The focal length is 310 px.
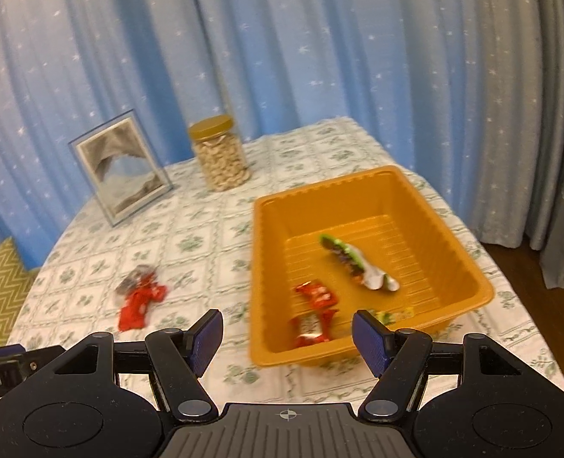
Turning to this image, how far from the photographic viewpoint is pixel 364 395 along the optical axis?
0.831 feet

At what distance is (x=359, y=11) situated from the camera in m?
0.764

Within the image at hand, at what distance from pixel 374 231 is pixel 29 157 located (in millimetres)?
1121

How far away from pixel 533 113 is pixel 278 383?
4.033 ft

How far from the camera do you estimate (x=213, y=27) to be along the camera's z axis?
2.362 feet

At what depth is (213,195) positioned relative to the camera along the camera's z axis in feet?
2.143

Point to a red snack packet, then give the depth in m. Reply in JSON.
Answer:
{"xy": [140, 304], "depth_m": 0.407}

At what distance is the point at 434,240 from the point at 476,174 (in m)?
1.062

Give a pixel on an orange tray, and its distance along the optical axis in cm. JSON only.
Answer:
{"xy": [271, 269], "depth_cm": 36.5}

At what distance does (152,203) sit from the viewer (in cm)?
70.2

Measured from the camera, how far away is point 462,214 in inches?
48.46

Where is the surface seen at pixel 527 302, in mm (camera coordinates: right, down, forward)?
(1004, 290, 1003)

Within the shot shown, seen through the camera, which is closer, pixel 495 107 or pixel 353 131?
pixel 353 131

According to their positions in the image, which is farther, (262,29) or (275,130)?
(275,130)

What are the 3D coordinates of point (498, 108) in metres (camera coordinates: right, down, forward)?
(0.809, -0.462, 0.940)

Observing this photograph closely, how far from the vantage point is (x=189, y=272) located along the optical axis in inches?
18.48

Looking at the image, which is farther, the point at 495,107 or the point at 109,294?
the point at 495,107

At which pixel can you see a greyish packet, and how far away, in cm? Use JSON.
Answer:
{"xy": [135, 279], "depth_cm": 45.3}

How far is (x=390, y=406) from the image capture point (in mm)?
56

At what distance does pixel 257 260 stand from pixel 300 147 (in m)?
0.454
